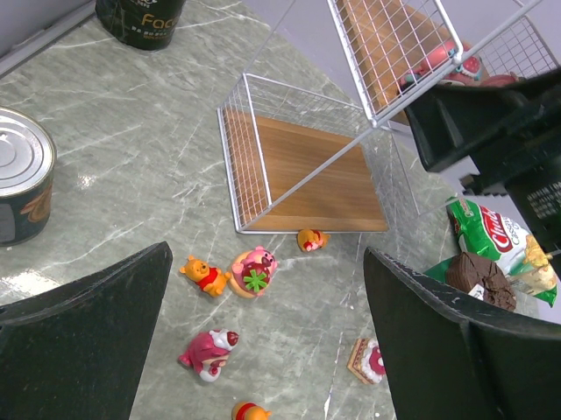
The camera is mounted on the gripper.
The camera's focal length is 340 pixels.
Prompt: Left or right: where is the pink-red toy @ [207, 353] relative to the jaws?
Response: To reach the pink-red toy @ [207, 353], the hand has to go left.

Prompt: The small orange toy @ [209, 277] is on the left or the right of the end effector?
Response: To bring the tool in line with the small orange toy @ [209, 277], nudge it left.

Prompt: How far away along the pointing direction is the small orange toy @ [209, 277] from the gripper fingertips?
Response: Looking down the gripper's axis, the fingertips are behind the small orange toy @ [209, 277] by 102 mm.

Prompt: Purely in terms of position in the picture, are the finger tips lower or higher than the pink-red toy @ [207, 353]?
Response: The finger tips are higher in the picture.

